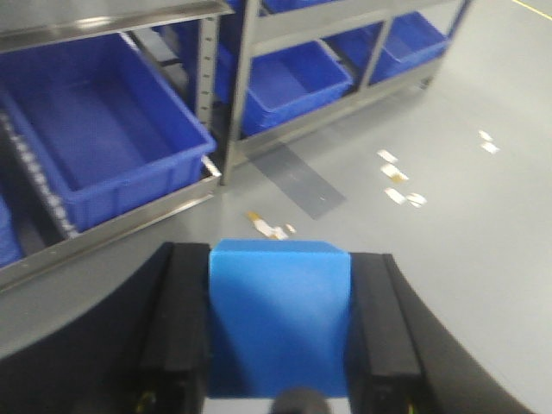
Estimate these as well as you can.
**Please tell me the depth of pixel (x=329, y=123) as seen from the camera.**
1.74 m

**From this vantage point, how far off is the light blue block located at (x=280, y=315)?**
0.11 m

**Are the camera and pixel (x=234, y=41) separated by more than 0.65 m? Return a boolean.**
true

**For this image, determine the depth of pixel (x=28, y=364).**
0.07 m

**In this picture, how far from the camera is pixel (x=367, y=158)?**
1.62 m

